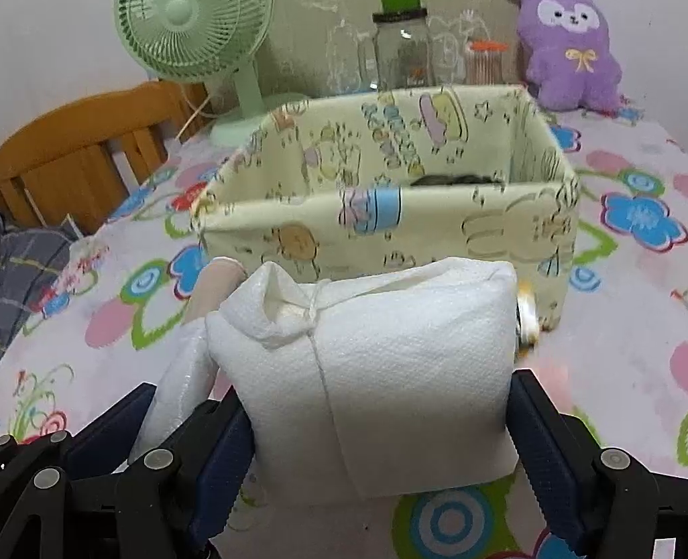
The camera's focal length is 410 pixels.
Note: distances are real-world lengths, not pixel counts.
The Euclidean distance from the point at column 139, row 148 to the point at column 334, row 455 measures 33in.
Looking at the point at column 62, row 215 and the point at column 414, row 106, what sits nearer the lens is the point at column 414, row 106.
Relative to the camera, the point at column 198, row 100 sits at a depth of 26in.
Of the two, the point at column 139, row 148 and the point at column 334, row 455, the one nearest the camera is the point at column 334, row 455.
The estimated depth of the point at column 206, row 393 from the camera is 4in.
In this image, the depth of the point at column 632, row 486 is roughly 2in.
